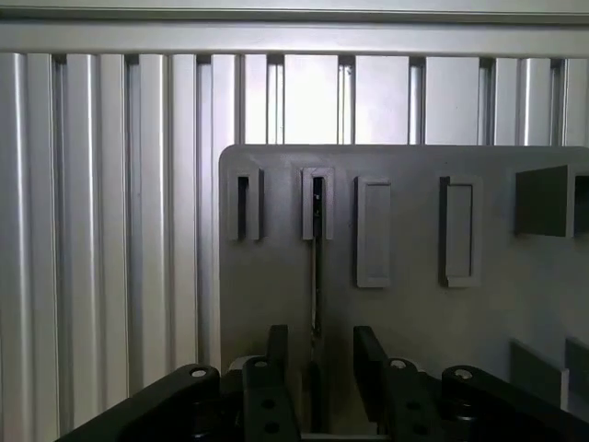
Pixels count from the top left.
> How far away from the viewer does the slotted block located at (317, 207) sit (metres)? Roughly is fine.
0.18 metres
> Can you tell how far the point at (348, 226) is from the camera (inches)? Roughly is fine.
8 inches
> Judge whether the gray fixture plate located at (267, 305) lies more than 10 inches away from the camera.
no
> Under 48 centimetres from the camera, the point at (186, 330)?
yes
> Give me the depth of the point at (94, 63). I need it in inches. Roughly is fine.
8 inches
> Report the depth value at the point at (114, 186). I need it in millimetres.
202 millimetres
